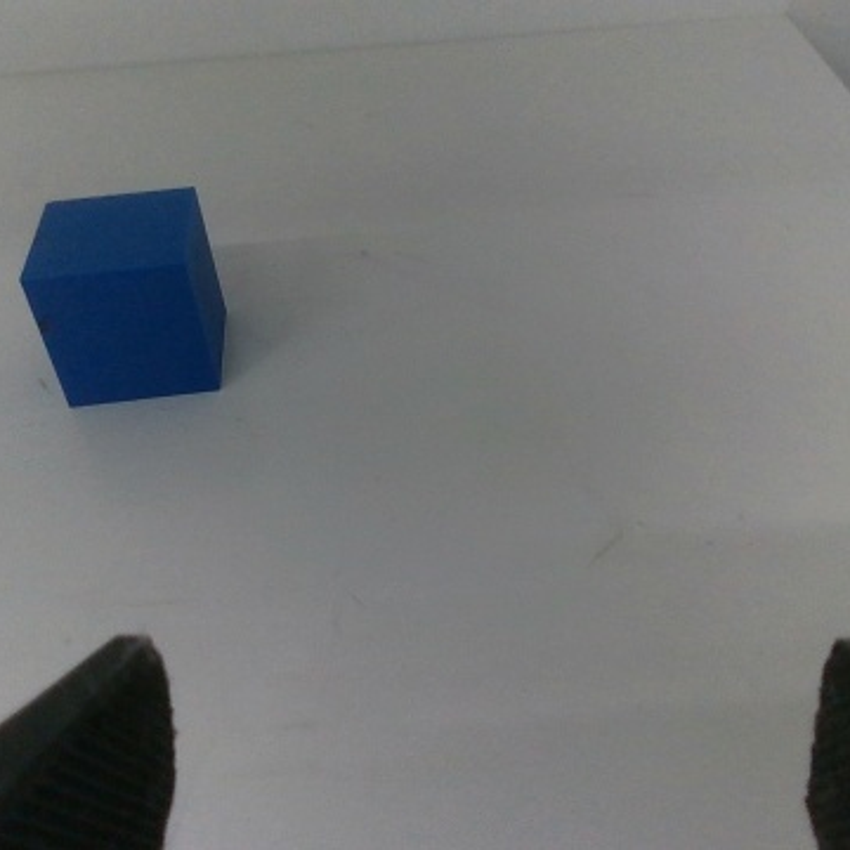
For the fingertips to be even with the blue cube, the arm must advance twenty-three centimetres.
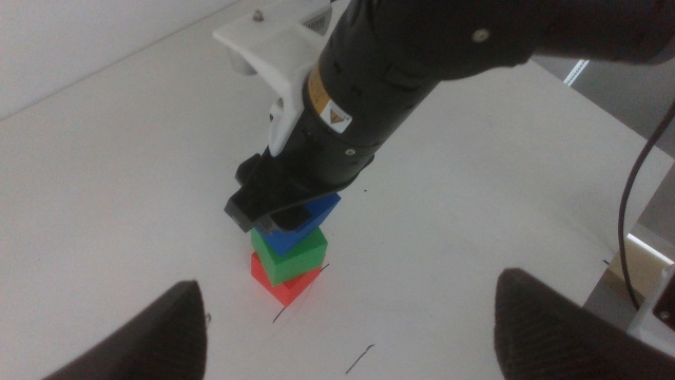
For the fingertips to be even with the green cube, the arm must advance twenty-seven centimetres.
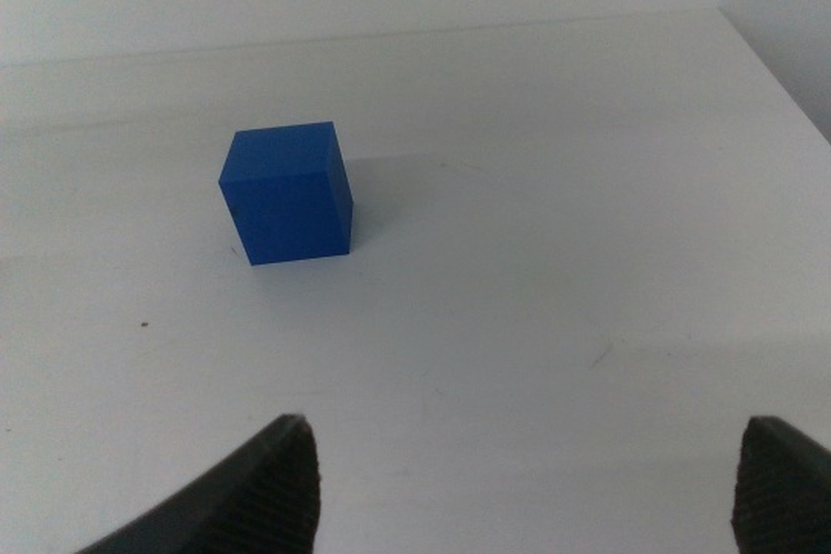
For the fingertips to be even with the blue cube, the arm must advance twenty-three centimetres.
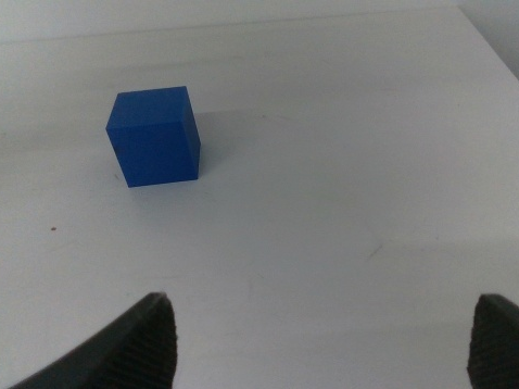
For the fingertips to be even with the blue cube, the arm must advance twenty-three centimetres.
